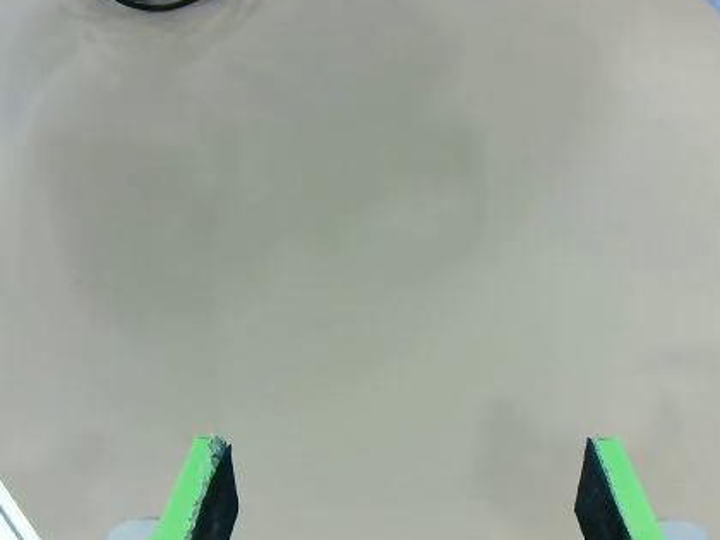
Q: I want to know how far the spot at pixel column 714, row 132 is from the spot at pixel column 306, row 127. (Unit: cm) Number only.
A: 27.6
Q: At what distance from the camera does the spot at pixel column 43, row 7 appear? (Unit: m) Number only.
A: 0.406
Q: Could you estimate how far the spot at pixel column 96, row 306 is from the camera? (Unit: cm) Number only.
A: 35.4
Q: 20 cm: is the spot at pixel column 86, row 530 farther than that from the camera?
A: Yes
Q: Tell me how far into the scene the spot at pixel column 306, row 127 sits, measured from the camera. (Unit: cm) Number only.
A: 37.6
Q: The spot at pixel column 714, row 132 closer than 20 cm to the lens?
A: No
